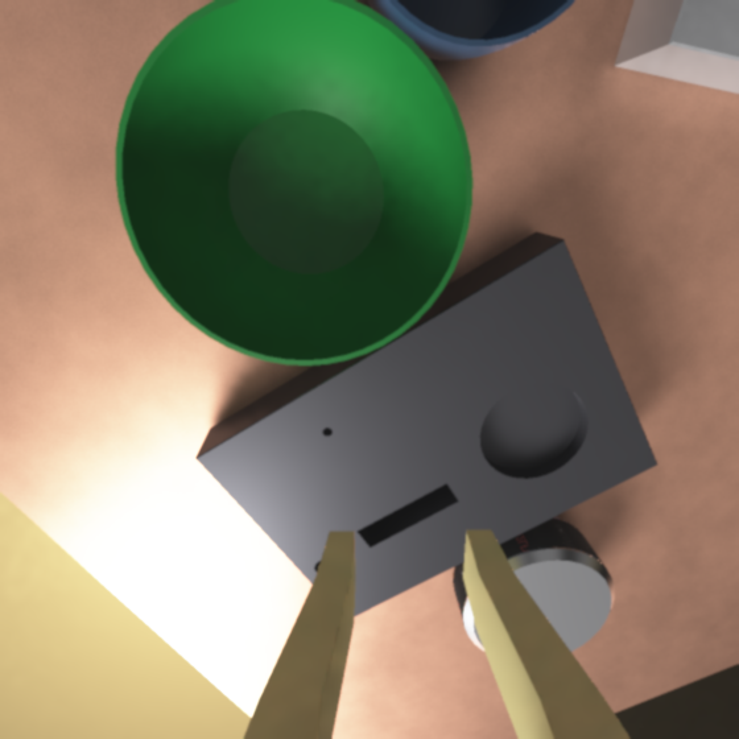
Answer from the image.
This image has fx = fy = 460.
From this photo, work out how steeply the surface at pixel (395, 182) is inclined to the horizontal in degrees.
47
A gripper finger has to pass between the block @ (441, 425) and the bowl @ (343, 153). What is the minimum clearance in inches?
0.6
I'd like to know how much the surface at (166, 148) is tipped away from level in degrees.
63
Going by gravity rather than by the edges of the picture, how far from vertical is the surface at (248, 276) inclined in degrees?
39
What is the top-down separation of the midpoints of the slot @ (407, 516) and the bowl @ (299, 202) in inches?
6.1
